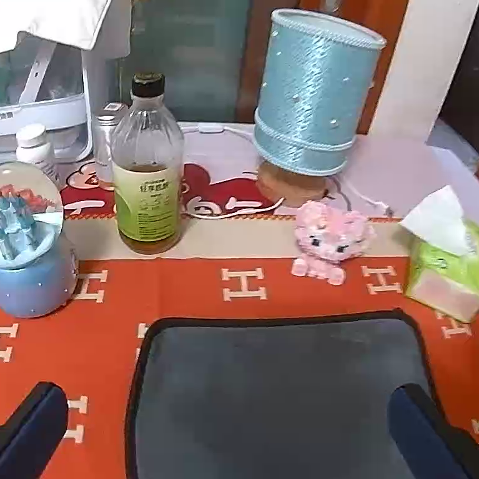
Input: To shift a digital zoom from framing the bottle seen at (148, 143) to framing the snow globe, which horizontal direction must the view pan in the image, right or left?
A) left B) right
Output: A) left
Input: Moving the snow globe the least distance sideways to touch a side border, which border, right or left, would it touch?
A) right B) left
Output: B) left
